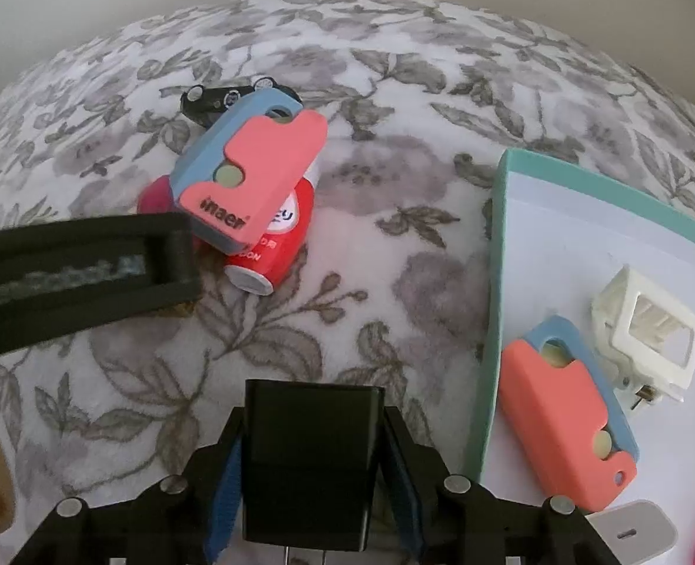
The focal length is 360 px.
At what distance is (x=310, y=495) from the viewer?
0.088 metres

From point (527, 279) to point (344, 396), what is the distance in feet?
0.312

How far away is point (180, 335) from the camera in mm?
141

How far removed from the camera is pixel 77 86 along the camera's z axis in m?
0.285

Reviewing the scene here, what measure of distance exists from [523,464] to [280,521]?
3.43 inches

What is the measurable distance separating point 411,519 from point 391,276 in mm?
98

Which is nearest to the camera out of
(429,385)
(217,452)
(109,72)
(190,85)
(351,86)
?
(217,452)

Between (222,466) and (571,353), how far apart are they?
0.379 ft

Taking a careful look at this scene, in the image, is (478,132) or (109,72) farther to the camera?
(109,72)

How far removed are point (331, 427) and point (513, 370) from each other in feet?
0.199

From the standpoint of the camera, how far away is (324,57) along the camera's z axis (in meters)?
0.229

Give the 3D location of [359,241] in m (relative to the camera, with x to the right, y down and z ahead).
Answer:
(0.005, -0.018, 0.157)

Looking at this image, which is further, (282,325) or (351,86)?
(351,86)

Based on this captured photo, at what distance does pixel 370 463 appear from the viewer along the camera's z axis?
3.61 inches

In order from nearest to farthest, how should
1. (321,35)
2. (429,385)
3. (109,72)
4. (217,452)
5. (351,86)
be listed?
1. (217,452)
2. (429,385)
3. (351,86)
4. (321,35)
5. (109,72)

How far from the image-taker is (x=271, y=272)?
0.137 metres

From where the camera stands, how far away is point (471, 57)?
0.228 meters

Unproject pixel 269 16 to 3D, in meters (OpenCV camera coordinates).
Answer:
(-0.069, -0.271, 0.286)

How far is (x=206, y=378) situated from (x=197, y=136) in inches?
5.96

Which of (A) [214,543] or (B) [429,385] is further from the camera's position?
(B) [429,385]

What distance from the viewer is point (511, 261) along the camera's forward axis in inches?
5.73

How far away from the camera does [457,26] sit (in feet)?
0.843

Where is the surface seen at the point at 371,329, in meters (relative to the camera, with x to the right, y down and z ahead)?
(0.009, 0.018, 0.139)
